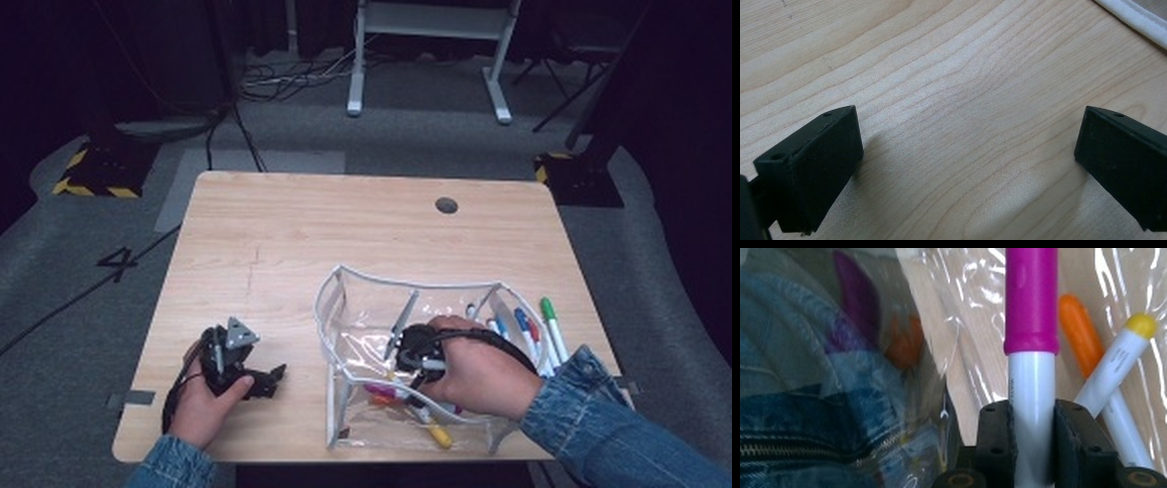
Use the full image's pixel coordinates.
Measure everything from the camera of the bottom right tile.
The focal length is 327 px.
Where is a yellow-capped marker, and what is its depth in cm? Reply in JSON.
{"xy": [1124, 355], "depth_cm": 16.1}
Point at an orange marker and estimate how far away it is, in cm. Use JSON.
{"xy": [1079, 326], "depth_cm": 17.8}
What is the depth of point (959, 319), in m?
0.199
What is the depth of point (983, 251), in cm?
19.1
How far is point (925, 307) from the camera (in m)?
0.202
